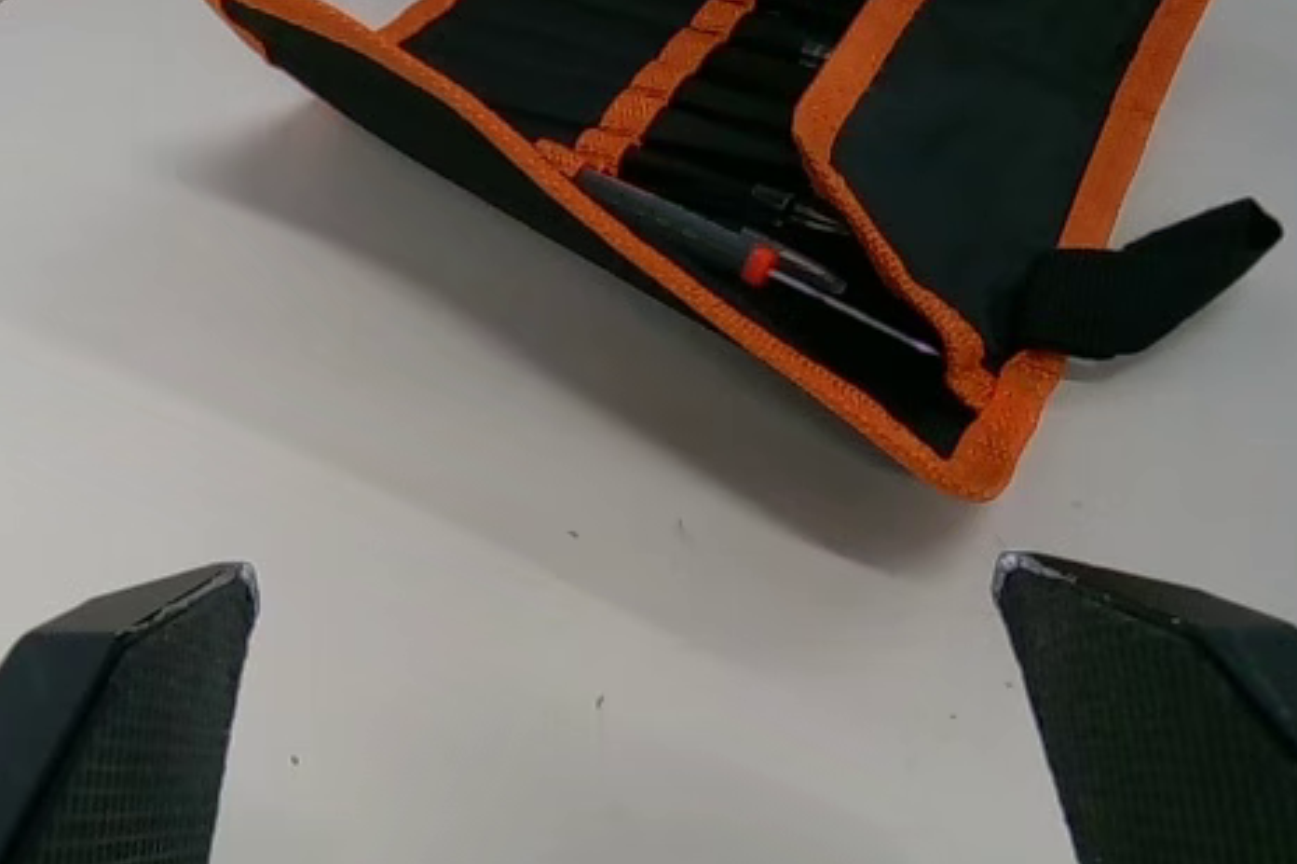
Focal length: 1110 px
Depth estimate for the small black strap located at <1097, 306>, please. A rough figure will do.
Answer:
20 cm
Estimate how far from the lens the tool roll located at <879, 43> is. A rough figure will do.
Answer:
23 cm
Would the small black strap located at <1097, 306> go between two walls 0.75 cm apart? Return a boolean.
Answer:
false
